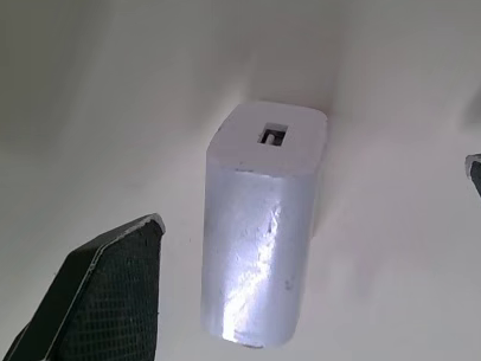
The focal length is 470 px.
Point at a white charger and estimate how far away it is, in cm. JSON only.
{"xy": [257, 227], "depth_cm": 9.5}
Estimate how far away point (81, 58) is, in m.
0.123
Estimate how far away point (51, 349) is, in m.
0.062
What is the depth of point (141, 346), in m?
0.086
